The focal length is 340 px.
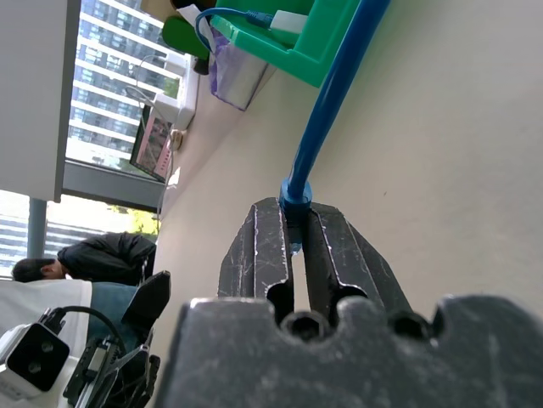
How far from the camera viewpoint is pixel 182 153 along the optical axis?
26.78 inches

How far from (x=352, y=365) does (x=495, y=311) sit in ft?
0.083

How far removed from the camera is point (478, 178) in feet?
0.441

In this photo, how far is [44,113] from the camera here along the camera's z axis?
31.42 inches

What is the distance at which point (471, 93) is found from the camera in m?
0.144

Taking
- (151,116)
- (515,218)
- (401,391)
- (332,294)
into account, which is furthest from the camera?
(151,116)

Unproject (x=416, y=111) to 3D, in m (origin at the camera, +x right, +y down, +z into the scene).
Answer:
(0.078, -0.047, 0.169)

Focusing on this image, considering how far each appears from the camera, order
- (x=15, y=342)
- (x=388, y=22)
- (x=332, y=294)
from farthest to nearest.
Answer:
(x=15, y=342), (x=388, y=22), (x=332, y=294)

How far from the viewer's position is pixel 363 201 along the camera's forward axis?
0.616 feet

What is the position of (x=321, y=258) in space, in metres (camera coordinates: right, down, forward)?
(0.012, 0.012, 0.071)

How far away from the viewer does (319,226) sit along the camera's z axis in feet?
0.267

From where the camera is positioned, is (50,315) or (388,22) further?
(50,315)

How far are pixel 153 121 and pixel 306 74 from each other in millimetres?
586

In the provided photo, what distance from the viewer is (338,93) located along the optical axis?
0.073 metres

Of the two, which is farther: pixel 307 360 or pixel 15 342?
pixel 15 342

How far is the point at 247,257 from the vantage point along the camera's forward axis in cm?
7.0

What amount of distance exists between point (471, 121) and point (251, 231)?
12.0 centimetres

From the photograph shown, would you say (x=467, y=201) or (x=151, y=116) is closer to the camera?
(x=467, y=201)

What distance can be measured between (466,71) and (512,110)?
0.032 metres

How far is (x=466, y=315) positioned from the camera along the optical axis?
1.95 inches

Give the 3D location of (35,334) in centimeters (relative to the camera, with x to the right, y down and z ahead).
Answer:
(-18.0, 10.3, 26.4)

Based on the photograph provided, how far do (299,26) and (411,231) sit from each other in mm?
174

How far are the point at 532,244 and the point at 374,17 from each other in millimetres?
98
